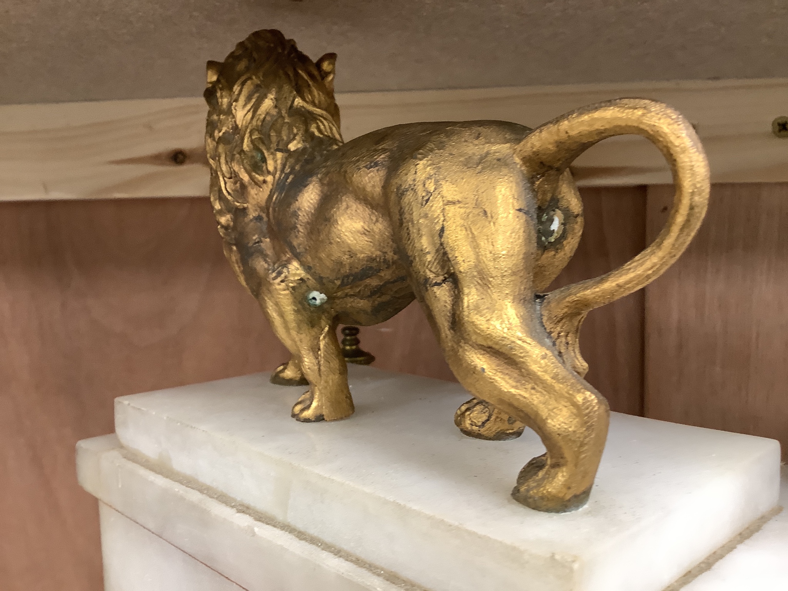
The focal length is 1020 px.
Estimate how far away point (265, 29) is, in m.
0.473
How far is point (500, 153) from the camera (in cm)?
36.6
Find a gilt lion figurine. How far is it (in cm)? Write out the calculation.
Pixel: (429, 243)
Edges: (209, 125), (606, 405)
Size in the image = √((606 − 209)² + (405 − 125)²) = 486 px
Physical size ≈ 18.0 cm
Distance = focal length × physical size / size in the image = 1020 × 18.0 / 486 = 37.8 cm
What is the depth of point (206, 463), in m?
0.436
